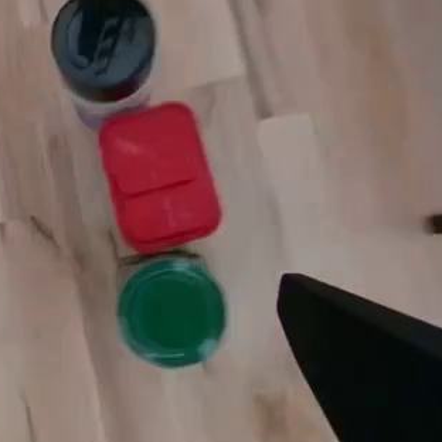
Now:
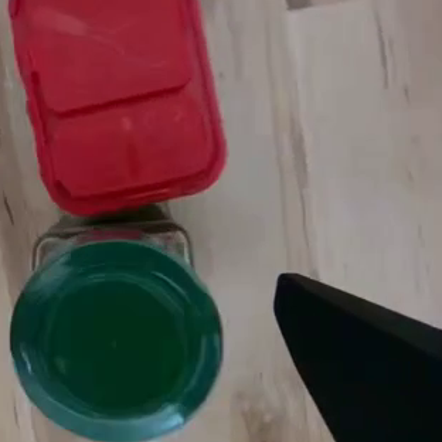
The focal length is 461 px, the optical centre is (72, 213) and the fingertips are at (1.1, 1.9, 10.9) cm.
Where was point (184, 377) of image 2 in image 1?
[212, 325]
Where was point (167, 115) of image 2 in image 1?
[189, 194]
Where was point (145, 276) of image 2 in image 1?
[184, 276]
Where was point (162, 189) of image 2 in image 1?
[188, 233]
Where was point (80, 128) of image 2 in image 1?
[141, 202]
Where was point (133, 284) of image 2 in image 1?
[177, 280]
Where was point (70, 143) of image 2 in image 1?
[136, 211]
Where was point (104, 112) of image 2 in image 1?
[154, 193]
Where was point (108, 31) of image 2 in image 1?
[153, 151]
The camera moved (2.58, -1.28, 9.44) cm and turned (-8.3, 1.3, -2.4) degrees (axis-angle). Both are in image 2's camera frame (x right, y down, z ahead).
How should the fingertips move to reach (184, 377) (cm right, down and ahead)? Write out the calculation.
In image 1: (212, 325)
Lens distortion: small
With the camera's turn undone = (212, 325) rotated by (8.3, -1.3, 2.4) degrees = (194, 261)
Parallax in y = 261 - 377 = -116 px
Pixels from centre = 261 - 213 = 48 px
Depth = (focal length · move down - pixels from centre · move ahead) / parallax = (461 · (-1.28) - 48 · 9.44) / (-116) = (-590.08 - 453.12) / (-116) = -1043.2 / (-116) = 9.0 cm
Right of the camera = (x - centre x) · depth / focal length = (184 - 72) · 9.0 / 461 = 2.2 cm
Down from the camera = (y - centre y) · depth / focal length = (377 - 213) · 9.0 / 461 = 3.2 cm
Offset = (right, down, depth) - fingertips = (2.2, 3.2, 9.0) - (1.1, 1.9, 10.9) = (1.1, 1.3, -1.9) cm
Between the fingers? yes
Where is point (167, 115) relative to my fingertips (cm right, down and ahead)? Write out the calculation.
In image 1: (189, 194)
Lens distortion: small, but the shift is too small to rely on once the turn is undone
Depth by eye ≈ 11.4 cm
Right of the camera = (x - centre x) · depth / focal length = (167 - 72) · 11.4 / 461 = 2.3 cm
Down from the camera = (y - centre y) · depth / focal length = (115 - 213) · 11.4 / 461 = -2.4 cm
Offset = (right, down, depth) - fingertips = (2.3, -2.4, 11.4) - (1.1, 1.9, 10.9) = (1.2, -4.3, 0.5) cm
Between the fingers? no
